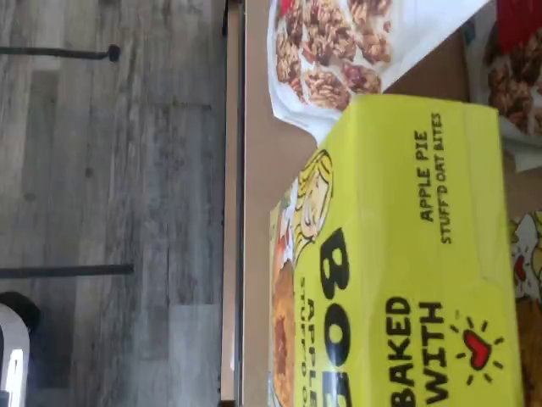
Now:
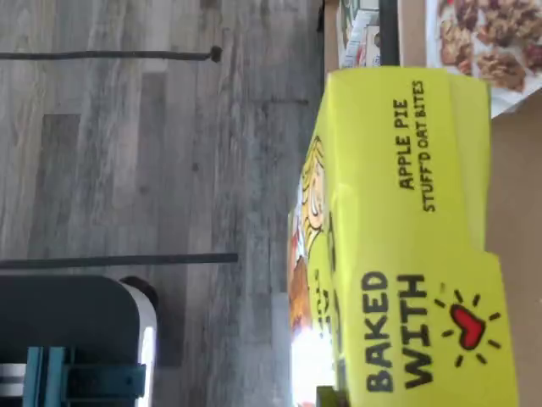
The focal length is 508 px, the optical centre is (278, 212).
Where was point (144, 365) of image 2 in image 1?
[6, 393]
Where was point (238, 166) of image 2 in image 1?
[136, 172]
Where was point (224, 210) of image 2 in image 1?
[120, 219]
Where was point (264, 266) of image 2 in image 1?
[162, 278]
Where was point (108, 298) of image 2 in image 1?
out of view
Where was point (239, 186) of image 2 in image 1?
[136, 194]
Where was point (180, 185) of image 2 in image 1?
[71, 191]
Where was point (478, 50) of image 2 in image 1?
[305, 68]
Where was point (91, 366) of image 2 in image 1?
out of view
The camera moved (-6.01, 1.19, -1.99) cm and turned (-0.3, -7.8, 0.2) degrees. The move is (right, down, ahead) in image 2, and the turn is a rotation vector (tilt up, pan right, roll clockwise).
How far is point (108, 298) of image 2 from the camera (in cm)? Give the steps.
Same point in image 1: out of view, so can't triangulate
Depth by eye ~ 69.1 cm
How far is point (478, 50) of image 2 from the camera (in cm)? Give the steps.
Same point in image 1: (305, 68)
Lens distortion: small
With the camera's turn undone = (305, 68) rotated by (0.3, 7.8, -0.2) degrees = (375, 62)
Parallax in x = 375 - 478 = -103 px
Pixels from centre = 375 - 278 = 97 px
Depth = (focal length * move right - pixels from centre * move ahead) / parallax = (508 * (-6.01) - 97 * (-1.99)) / (-103) = (-3053.08 - (-193.03)) / (-103) = -2860.05 / (-103) = 27.8 cm
